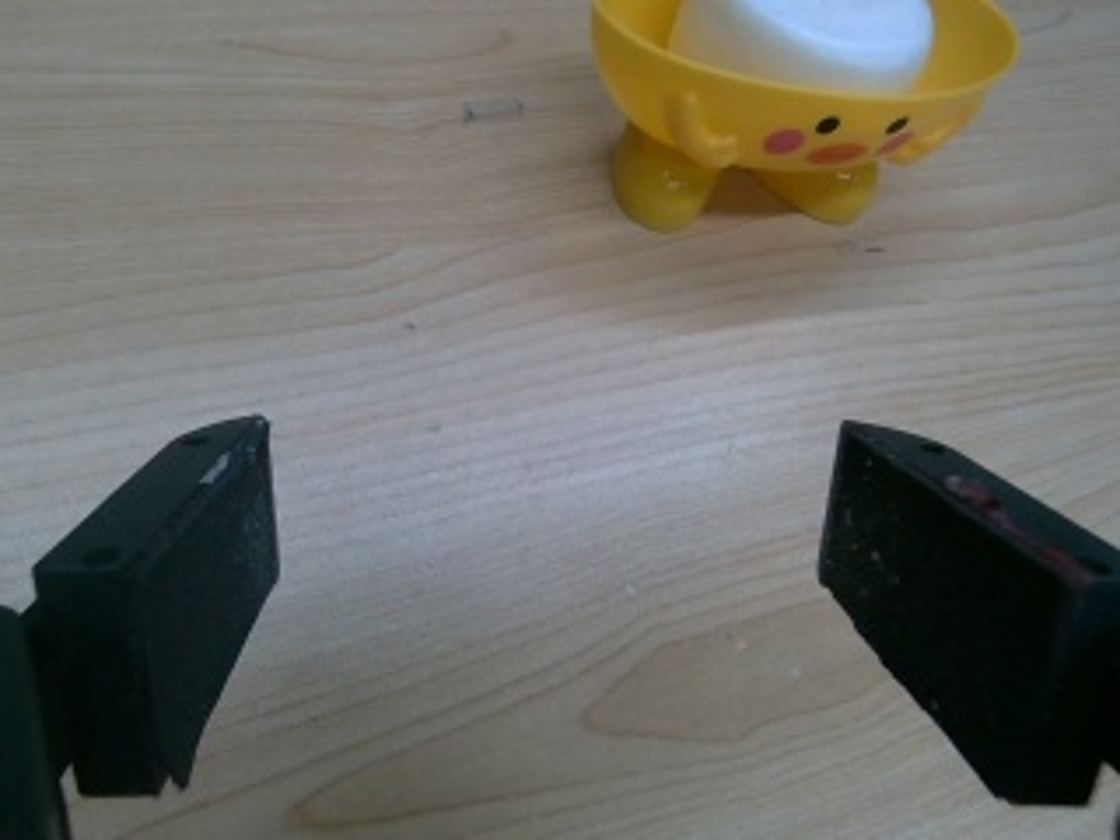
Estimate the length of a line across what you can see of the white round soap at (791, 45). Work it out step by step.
Physical size ≈ 6.5 cm
Opposite edges: (670, 45), (929, 45)
Size in pixels = 929 - 670 = 259 px
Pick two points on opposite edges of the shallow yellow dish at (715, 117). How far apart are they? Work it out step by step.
Physical size ≈ 9.6 cm
Opposite edges: (628, 115), (974, 115)
Size in pixels = 974 - 628 = 346 px
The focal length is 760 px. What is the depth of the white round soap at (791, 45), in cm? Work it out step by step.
Distance = focal length * physical size / size in pixels = 760 * 6.5 / 259 = 19.1 cm
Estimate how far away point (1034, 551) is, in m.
0.067
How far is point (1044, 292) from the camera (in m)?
0.246
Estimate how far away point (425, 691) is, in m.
0.154
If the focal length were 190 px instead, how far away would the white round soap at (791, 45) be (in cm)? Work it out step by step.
Distance = focal length * physical size / size in pixels = 190 * 6.5 / 259 = 4.8 cm
